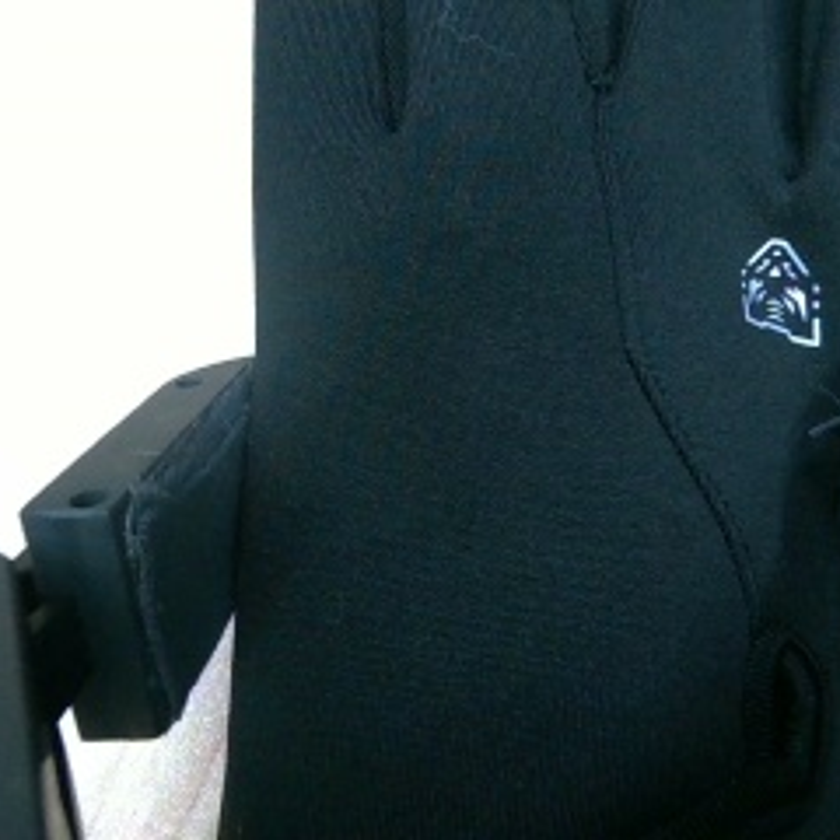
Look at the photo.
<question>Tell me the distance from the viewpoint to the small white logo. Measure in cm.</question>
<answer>10.3 cm</answer>
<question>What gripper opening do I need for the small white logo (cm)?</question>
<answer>1.1 cm</answer>
